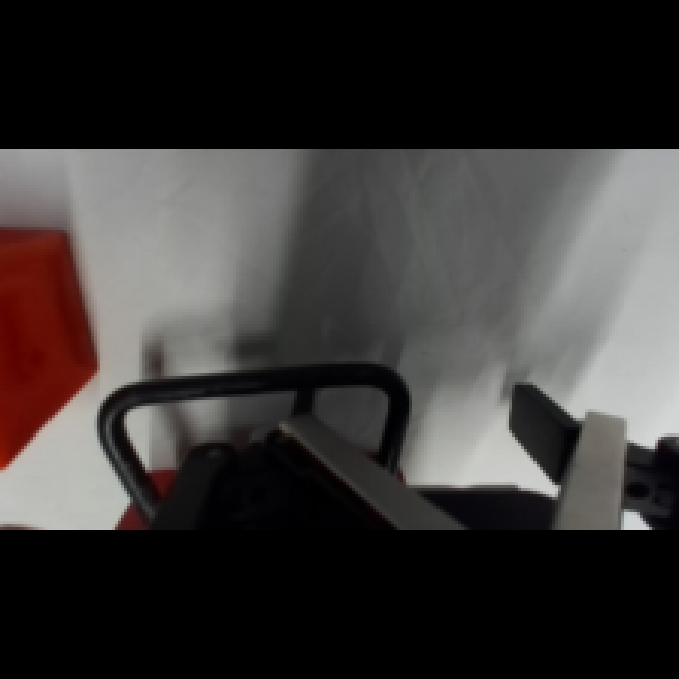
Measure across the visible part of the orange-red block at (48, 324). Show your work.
True size: about 6.2 cm
Opposite edges: (48, 231), (48, 422)
Size in the image = 422 - 231 = 191 px
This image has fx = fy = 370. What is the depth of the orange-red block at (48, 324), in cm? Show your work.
Distance from the camera = focal length * true size / size in the image = 370 * 6.2 / 191 = 12.0 cm
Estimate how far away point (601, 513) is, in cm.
7.3
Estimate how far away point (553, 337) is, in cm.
15.7
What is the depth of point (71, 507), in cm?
17.5
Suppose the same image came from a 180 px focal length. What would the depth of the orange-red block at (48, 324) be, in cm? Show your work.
Distance from the camera = focal length * true size / size in the image = 180 * 6.2 / 191 = 5.8 cm
